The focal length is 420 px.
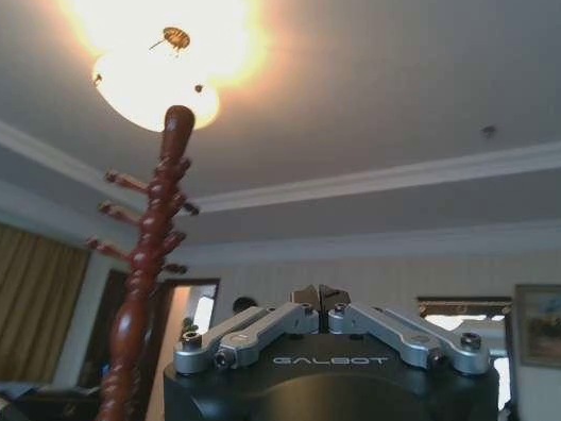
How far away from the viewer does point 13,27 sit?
2.24 m

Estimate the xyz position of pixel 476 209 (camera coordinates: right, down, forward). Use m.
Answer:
(1.544, -0.004, 3.208)

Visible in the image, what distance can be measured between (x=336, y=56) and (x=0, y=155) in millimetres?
2963

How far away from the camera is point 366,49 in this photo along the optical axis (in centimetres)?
201.1

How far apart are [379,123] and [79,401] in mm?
2930

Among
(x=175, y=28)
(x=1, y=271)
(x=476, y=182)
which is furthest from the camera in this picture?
(x=1, y=271)

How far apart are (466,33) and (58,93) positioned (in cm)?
249.8

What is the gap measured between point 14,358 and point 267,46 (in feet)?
14.68

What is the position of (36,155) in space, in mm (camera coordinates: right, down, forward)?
(-2006, -452, 3467)

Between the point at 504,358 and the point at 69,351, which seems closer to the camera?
the point at 504,358

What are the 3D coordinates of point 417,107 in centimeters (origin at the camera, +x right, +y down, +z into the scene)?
(79.3, -59.5, 236.9)

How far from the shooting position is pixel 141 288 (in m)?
0.99

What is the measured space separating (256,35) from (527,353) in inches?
115.64

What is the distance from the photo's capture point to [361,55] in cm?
205.3

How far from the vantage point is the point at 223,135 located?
9.793ft

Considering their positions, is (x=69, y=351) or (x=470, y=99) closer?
(x=470, y=99)

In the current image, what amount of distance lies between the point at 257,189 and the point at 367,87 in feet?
5.65

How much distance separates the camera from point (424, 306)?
352.3cm

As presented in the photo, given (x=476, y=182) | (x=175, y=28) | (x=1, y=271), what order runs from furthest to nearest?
(x=1, y=271) → (x=476, y=182) → (x=175, y=28)

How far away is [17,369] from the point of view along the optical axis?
4593mm

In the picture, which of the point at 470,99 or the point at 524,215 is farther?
the point at 524,215

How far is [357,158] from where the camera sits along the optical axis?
9.922 ft

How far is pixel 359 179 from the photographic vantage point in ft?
10.62
